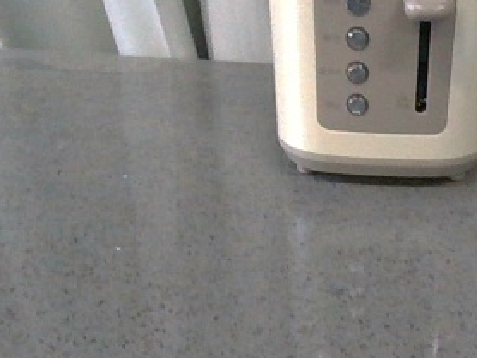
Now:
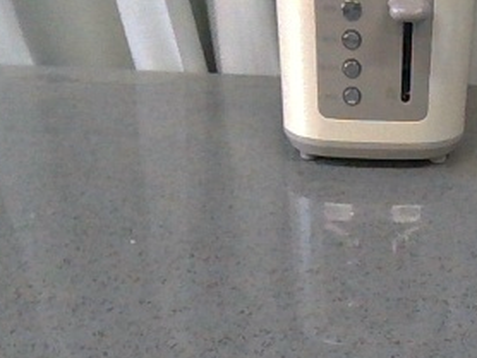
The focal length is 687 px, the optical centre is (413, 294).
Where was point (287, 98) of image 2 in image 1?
[282, 104]
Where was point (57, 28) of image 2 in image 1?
[29, 5]
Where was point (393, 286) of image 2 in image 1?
[404, 354]
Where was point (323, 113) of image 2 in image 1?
[323, 124]
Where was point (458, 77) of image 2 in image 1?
out of view
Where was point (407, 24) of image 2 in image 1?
[425, 23]
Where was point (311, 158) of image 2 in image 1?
[309, 173]
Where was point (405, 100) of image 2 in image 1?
[420, 110]
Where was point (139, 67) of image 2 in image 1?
[121, 51]
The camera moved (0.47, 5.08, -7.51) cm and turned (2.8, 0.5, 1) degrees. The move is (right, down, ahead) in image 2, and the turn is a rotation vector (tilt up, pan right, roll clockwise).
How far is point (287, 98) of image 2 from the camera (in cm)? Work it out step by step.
Match in image 1: (282, 104)
Lens distortion: small
With the camera's turn undone = (282, 104) rotated by (-2.8, -0.5, -1) degrees = (274, 142)
Disparity in y = 142 - 98 = 44 px
Pixels from centre = 142 - 294 = -152 px
Depth = (focal length * move down - pixels from centre * move ahead) / disparity = (687 * 5.08 - (-152) * (-7.51)) / 44 = (3489.96 - 1141.52) / 44 = 2348.44 / 44 = 53.4 cm
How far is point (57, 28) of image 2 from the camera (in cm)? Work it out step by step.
Match in image 1: (29, 5)
Lens distortion: small
With the camera's turn undone = (29, 5) rotated by (-2.8, -0.5, -1) degrees = (24, 49)
Disparity in x = 24 - 57 = -33 px
Pixels from centre = 24 - 413 = -389 px
Depth = (focal length * move right - pixels from centre * move ahead) / disparity = (687 * 0.47 - (-389) * (-7.51)) / (-33) = (322.89 - 2921.39) / (-33) = -2598.5 / (-33) = 78.7 cm
